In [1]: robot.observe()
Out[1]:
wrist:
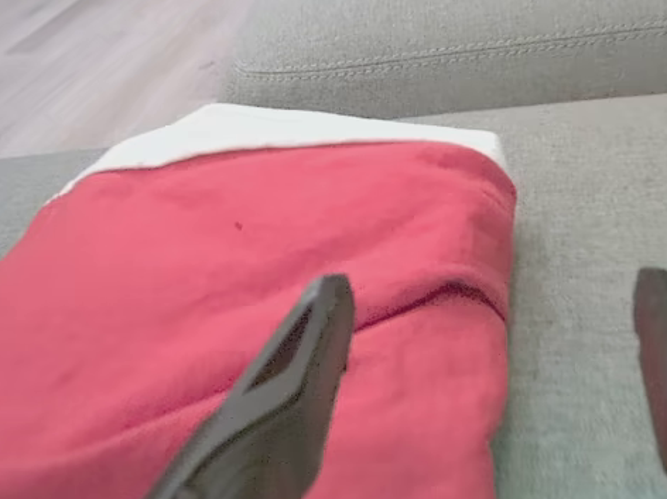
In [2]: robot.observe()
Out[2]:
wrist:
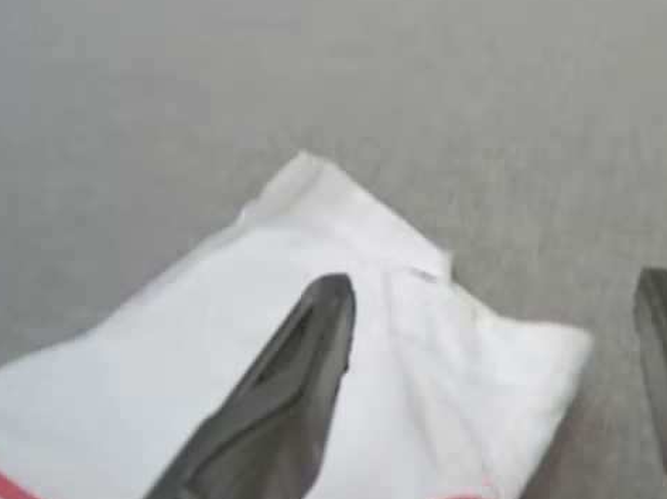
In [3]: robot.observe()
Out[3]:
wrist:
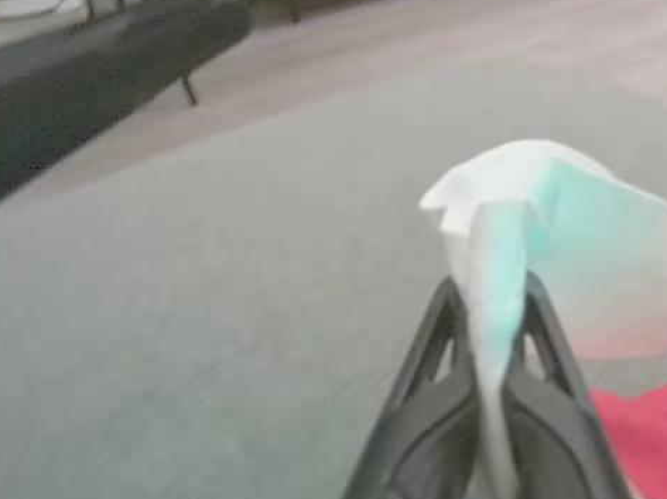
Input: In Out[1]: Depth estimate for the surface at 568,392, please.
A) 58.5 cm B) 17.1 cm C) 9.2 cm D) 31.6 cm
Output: B
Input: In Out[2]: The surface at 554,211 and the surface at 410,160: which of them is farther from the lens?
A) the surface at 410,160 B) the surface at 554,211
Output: A
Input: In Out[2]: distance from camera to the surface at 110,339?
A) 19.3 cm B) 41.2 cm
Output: A
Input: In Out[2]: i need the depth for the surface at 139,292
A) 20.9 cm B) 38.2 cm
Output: A
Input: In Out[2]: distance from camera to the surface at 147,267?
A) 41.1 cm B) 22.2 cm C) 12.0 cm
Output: B
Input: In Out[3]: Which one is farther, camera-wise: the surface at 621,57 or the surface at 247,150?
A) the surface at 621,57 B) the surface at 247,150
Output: A
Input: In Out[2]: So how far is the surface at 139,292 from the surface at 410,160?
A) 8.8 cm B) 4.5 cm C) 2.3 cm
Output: A
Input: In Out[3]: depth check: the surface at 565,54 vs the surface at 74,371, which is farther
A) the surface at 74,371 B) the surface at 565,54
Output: B
